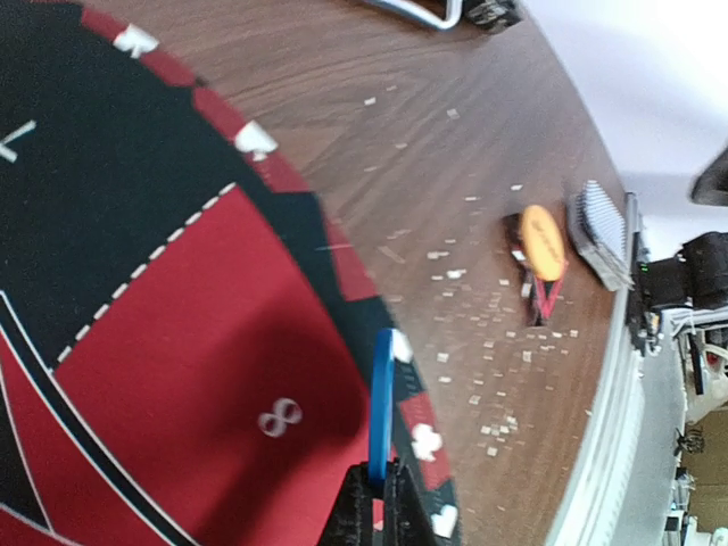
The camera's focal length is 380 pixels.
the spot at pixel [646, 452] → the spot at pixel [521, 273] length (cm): 37.1
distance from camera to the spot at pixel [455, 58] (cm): 23.1
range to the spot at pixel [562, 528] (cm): 21.4
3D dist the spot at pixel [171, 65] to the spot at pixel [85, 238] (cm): 6.7
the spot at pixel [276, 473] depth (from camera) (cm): 10.4
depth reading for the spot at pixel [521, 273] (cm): 22.2
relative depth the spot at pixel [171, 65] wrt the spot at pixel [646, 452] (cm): -26.9
